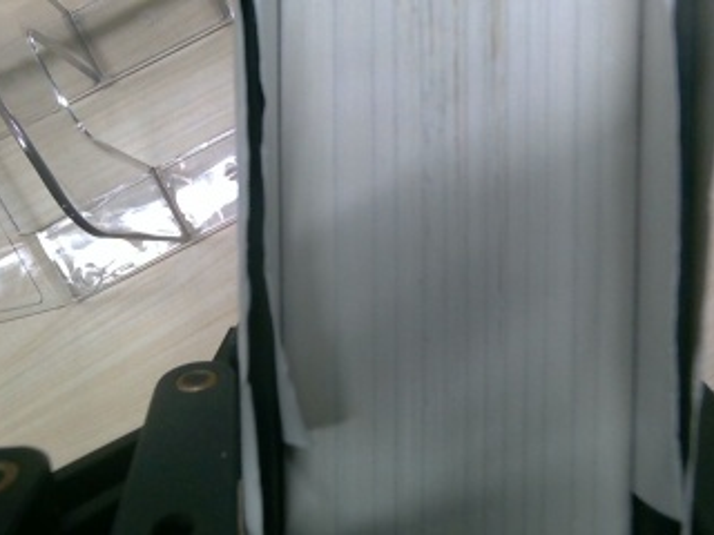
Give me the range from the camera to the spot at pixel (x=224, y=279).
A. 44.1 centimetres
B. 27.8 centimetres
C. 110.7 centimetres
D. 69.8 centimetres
B.

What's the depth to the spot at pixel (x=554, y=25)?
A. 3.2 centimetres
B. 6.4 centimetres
B.

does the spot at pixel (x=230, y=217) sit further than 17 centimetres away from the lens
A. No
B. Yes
B.

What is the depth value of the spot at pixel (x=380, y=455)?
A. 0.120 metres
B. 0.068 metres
B.

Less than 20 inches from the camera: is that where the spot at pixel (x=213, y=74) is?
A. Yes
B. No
A.

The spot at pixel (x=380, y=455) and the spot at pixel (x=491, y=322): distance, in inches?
1.0 inches.

